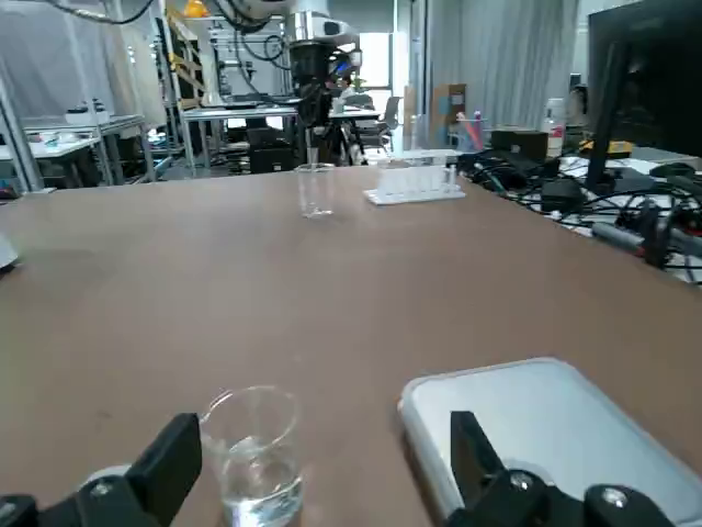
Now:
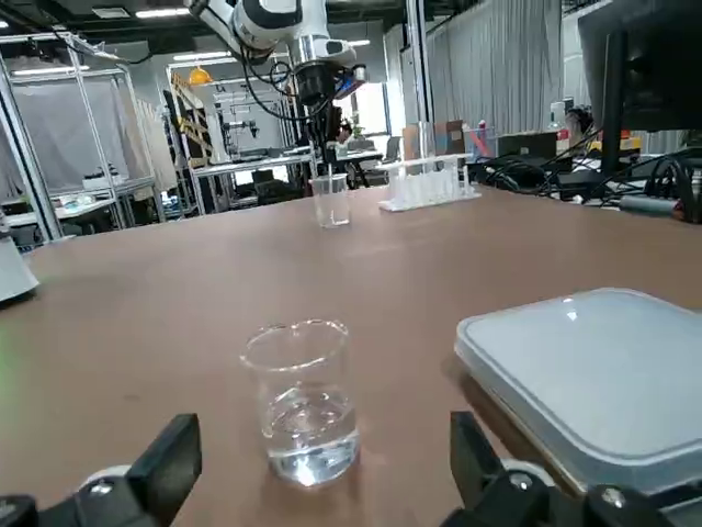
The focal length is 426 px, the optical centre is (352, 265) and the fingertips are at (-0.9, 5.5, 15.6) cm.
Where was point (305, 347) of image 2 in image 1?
[261, 413]
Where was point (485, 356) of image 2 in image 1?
[422, 429]
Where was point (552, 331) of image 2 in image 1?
[486, 405]
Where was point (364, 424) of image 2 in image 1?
[308, 473]
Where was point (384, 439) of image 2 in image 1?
[324, 492]
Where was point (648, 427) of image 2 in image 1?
out of view
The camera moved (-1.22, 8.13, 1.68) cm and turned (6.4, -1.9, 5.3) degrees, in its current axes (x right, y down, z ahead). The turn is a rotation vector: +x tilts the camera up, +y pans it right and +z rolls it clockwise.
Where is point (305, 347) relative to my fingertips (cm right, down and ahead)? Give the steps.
Same point in image 1: (261, 413)
Lens distortion: small
Without the rotation = (261, 413) rotated by (-6.4, 1.9, -5.3) degrees = (289, 475)
Parallax in y = 475 − 347 = 128 px
Pixels from centre = 475 − 265 = 210 px
Depth = (focal length × move down − pixels from centre × move ahead) ÷ parallax = (426 × 8.13 − 210 × 1.68) ÷ 128 = (3463.38 − 352.8) ÷ 128 = 3110.58 ÷ 128 = 24.3 cm
Right of the camera = (x − centre x) × depth ÷ focal length = (305 − 352) × 24.3 ÷ 426 = -2.7 cm
Down from the camera = (y − centre y) × depth ÷ focal length = (347 − 265) × 24.3 ÷ 426 = 4.7 cm
From the fingertips = (right, down, depth) − fingertips = (-2.7, 4.7, 24.3) − (-0.9, 5.5, 15.6) = (-1.8, -0.8, 8.7) cm
Between the fingers? no
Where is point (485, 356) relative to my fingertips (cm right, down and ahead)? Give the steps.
Same point in image 1: (422, 429)
Lens distortion: small
Without the rotation = (422, 429) rotated by (-6.4, 1.9, -5.3) degrees = (459, 479)
Parallax in y = 479 − 356 = 123 px
Pixels from centre = 479 − 265 = 214 px
Depth = (focal length × move down − pixels from centre × move ahead) ÷ parallax = (426 × 8.13 − 214 × 1.68) ÷ 123 = (3463.38 − 359.52) ÷ 123 = 3103.86 ÷ 123 = 25.2 cm
Right of the camera = (x − centre x) × depth ÷ focal length = (485 − 352) × 25.2 ÷ 426 = 7.9 cm
Down from the camera = (y − centre y) × depth ÷ focal length = (356 − 265) × 25.2 ÷ 426 = 5.4 cm
From the fingertips = (right, down, depth) − fingertips = (7.9, 5.4, 25.2) − (-0.9, 5.5, 15.6) = (8.8, -0.1, 9.6) cm
Between the fingers? no
